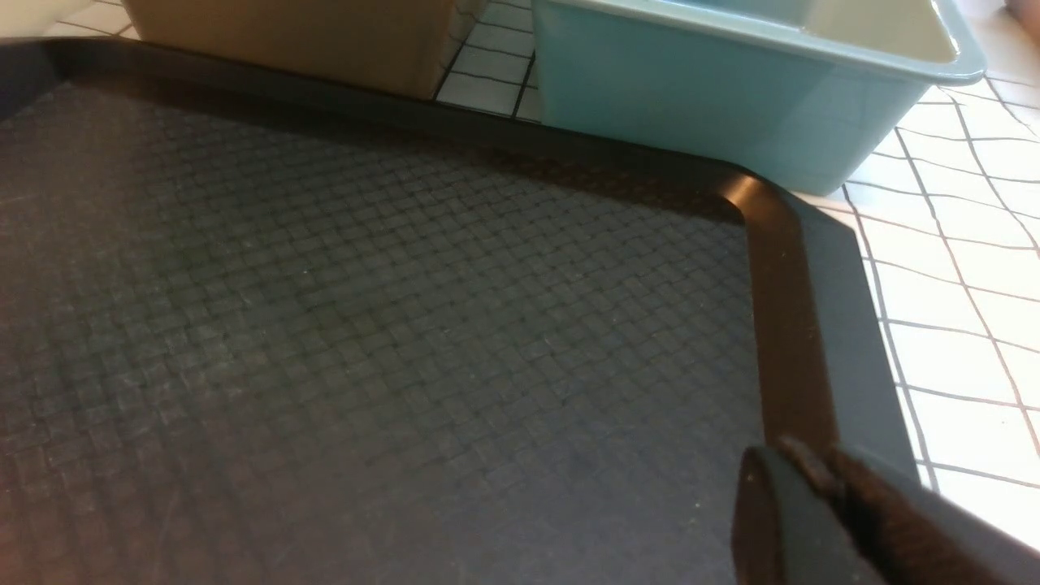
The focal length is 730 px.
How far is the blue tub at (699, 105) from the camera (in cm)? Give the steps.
Actual span ≈ 17.1 cm
Edge pixels: (542, 97), (920, 97)
Apparent span = 920 − 542 = 378 px
Depth = focal length × actual span / apparent span = 730 × 17.1 / 378 = 33.0 cm
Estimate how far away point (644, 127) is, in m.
0.371
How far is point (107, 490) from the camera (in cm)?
22.4
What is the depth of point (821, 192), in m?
0.379
